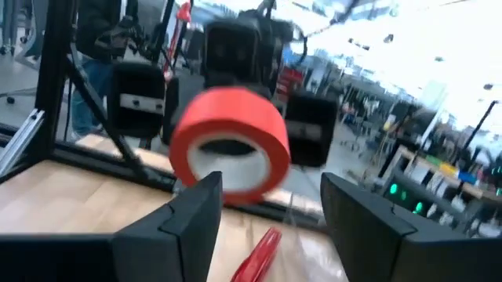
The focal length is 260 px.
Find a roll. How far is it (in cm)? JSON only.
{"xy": [227, 114], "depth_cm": 12.3}
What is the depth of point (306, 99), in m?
0.212
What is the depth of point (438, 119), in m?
3.585
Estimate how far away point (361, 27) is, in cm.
422.1
